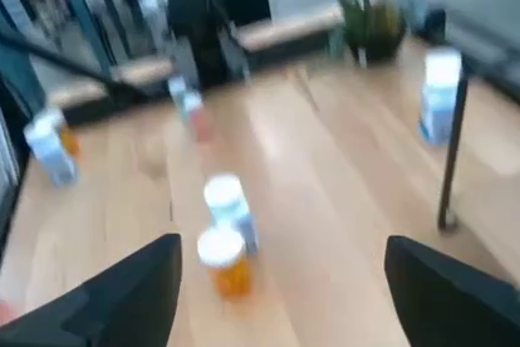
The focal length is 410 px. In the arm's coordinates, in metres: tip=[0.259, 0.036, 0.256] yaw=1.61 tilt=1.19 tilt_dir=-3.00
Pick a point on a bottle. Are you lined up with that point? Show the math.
Bottle: pixel (222, 191)
Going straight down, the gripper lands: below the picture
Error right in the picture ≈ -0.086 m
Error up in the picture ≈ 0.232 m
Picture right, in the arm's axes = (cos(yaw), sin(yaw)) = (cos(1.61), sin(1.61)) = (-0.039, 0.999)
Picture up, in the arm's axes = (-sin(yaw), cos(yaw)) = (-0.999, -0.039)
Move = error right × picture right + error up × picture up = -0.086 × (-0.039, 0.999) + 0.232 × (-0.999, -0.039) = (-0.228, -0.095) m
New position = tip + move = (0.259, 0.036) + (-0.228, -0.095) = (0.031, -0.059) m
Length of the move = √((-0.228)² + (-0.095)²) = 0.247 m
Lined up (within 0.02 m)? 0.247 ≥ 0.02, so no
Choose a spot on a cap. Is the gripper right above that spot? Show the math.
Cap: pixel (220, 243)
Going straight down, the gripper lands: below the picture
Error right in the picture ≈ -0.091 m
Error up in the picture ≈ 0.180 m
Picture right, in the arm's axes = (cos(yaw), sin(yaw)) = (cos(1.61), sin(1.61)) = (-0.039, 0.999)
Picture up, in the arm's axes = (-sin(yaw), cos(yaw)) = (-0.999, -0.039)
Move = error right × picture right + error up × picture up = -0.091 × (-0.039, 0.999) + 0.180 × (-0.999, -0.039) = (-0.176, -0.098) m
New position = tip + move = (0.259, 0.036) + (-0.176, -0.098) = (0.083, -0.062) m
Length of the move = √((-0.176)² + (-0.098)²) = 0.201 m
Lined up (within 0.02 m)? 0.201 ≥ 0.02, so no
